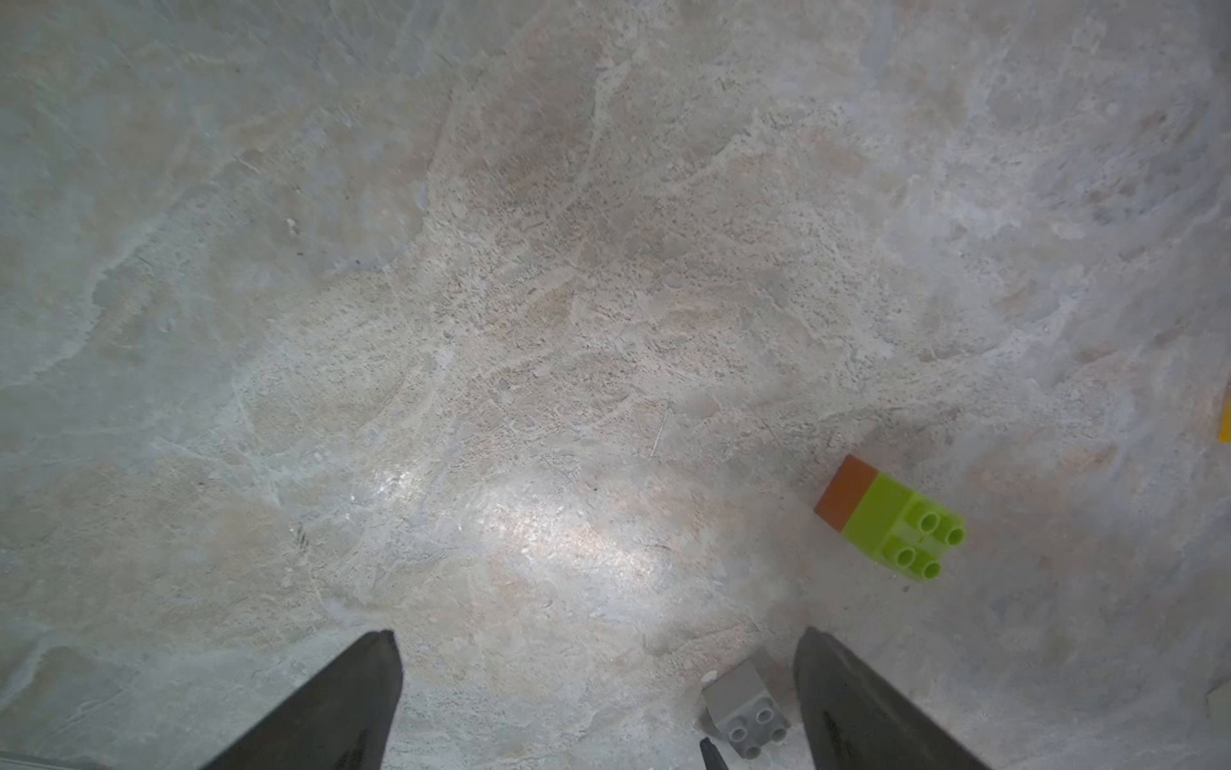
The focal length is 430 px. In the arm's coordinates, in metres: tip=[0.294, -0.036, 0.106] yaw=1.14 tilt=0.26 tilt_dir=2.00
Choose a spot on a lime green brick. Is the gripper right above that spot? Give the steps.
Lime green brick: pixel (899, 527)
Where the gripper would land: (561, 470)
Gap right in the picture ≈ 0.137 m
Gap up in the picture ≈ -0.021 m
Picture right, in the arm's axes = (cos(yaw), sin(yaw)) = (cos(1.14), sin(1.14)) = (0.418, 0.909)
Picture up, in the arm's axes = (-sin(yaw), cos(yaw)) = (-0.909, 0.418)
Move = gap right × picture right + gap up × picture up = 0.137 × (0.418, 0.909) + (-0.021) × (-0.909, 0.418) = (0.076, 0.116) m
Goal = tip + move = (0.294, -0.036) + (0.076, 0.116) = (0.370, 0.080) m
Length of the move = √(0.076² + 0.116²) = 0.139 m
Lined up (within 0.02 m)? 0.139 ≥ 0.02, so no
